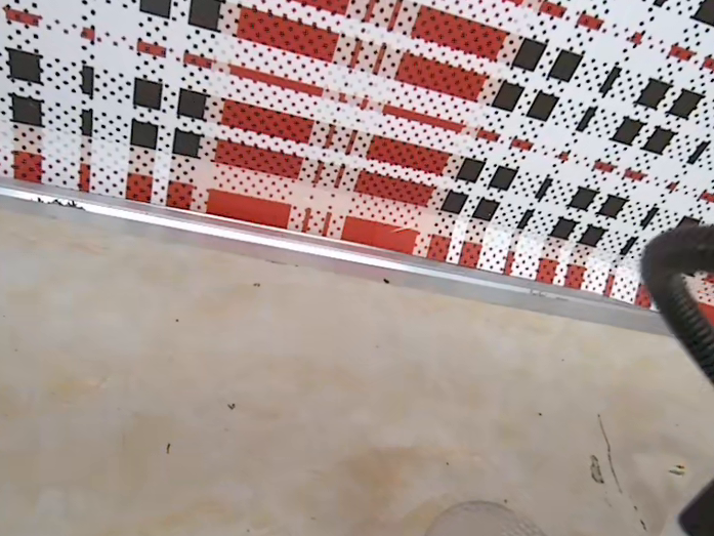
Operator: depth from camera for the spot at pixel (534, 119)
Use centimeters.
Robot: ~55.4 cm
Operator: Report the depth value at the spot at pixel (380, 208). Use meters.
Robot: ~0.603 m
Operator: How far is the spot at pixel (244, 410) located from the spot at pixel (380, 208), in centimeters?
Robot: ~23.4 cm
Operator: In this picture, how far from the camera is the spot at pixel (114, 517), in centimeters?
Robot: ~36.1 cm
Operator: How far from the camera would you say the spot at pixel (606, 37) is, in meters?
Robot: ~0.511 m
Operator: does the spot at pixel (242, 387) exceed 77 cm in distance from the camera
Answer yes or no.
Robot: no
